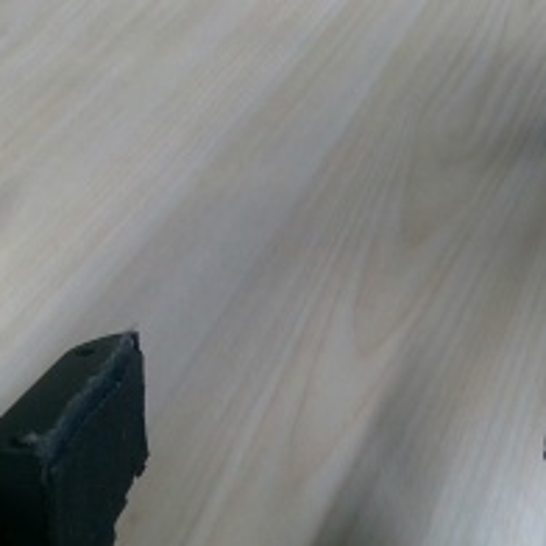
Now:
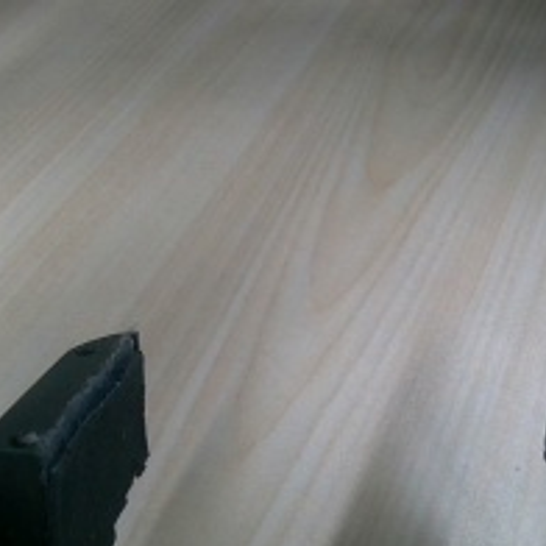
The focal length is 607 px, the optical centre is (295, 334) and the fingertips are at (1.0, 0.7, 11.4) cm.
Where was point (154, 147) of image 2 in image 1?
[211, 206]
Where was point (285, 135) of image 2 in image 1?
[328, 194]
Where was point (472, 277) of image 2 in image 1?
[501, 322]
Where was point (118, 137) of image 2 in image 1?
[179, 198]
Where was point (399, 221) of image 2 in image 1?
[433, 272]
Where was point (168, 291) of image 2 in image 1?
[227, 335]
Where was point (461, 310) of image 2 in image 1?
[492, 353]
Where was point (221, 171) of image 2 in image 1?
[271, 227]
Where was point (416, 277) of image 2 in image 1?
[450, 321]
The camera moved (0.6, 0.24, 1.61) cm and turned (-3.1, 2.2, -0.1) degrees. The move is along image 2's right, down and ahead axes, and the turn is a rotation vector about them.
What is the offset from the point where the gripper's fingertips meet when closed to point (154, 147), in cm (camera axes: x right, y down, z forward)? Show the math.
Same point in image 1: (211, 206)
Lens distortion: small
Corrected for the turn = (211, 206) rotated by (3.1, -2.2, 0.1) degrees = (186, 170)
Shift in x = 186 − 154 = 32 px
Pixels from centre = 186 − 295 = -109 px
Depth = (focal length × move right − pixels from centre × move ahead) ÷ shift = (607 × 0.6 − (-109) × 1.61) ÷ 32 = (364.2 − (-175.49)) ÷ 32 = 539.69 ÷ 32 = 16.9 cm
Right of the camera = (x − centre x) × depth ÷ focal length = (154 − 295) × 16.9 ÷ 607 = -3.9 cm
Down from the camera = (y − centre y) × depth ÷ focal length = (147 − 334) × 16.9 ÷ 607 = -5.2 cm
Offset = (right, down, depth) − fingertips = (-3.9, -5.2, 16.9) − (1.0, 0.7, 11.4) = (-4.9, -5.9, 5.5) cm
Between the fingers? no
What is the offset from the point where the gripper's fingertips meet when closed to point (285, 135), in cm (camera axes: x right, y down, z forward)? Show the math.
Same point in image 1: (328, 194)
Lens distortion: small
Corrected for the turn = (328, 194) rotated by (3.1, -2.2, 0.1) degrees = (305, 159)
Shift in y = 159 − 135 = 24 px
Pixels from centre = 159 − 334 = -175 px
Depth = (focal length × move down − pixels from centre × move ahead) ÷ shift = (607 × 0.24 − (-175) × 1.61) ÷ 24 = (145.68 − (-281.75)) ÷ 24 = 427.43 ÷ 24 = 17.8 cm
Right of the camera = (x − centre x) × depth ÷ focal length = (285 − 295) × 17.8 ÷ 607 = -0.3 cm
Down from the camera = (y − centre y) × depth ÷ focal length = (135 − 334) × 17.8 ÷ 607 = -5.8 cm
Offset = (right, down, depth) − fingertips = (-0.3, -5.8, 17.8) − (1.0, 0.7, 11.4) = (-1.3, -6.5, 6.4) cm
Between the fingers? no
